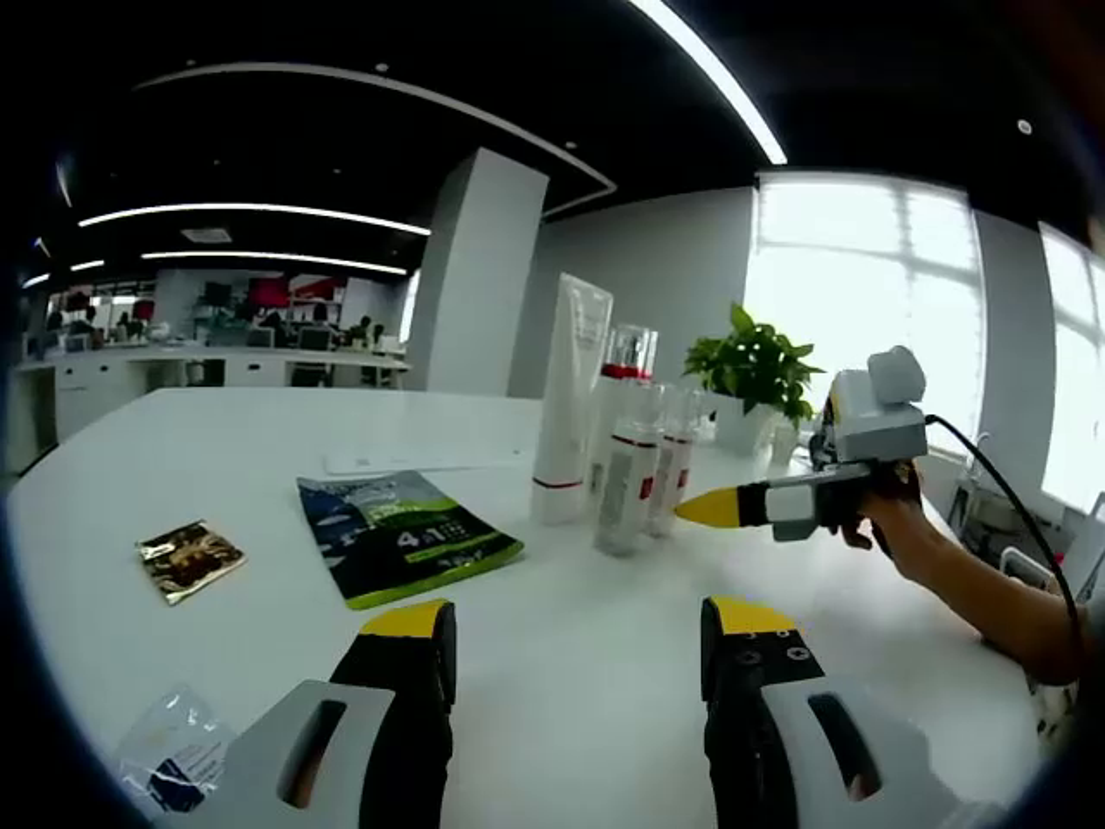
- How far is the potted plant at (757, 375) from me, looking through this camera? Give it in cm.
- 80.2 cm.
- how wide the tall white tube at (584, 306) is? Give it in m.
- 0.036 m.
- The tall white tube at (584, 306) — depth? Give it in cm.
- 25.2 cm.
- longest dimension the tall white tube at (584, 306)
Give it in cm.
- 18.1 cm.
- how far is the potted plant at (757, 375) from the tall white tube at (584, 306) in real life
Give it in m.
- 0.710 m.
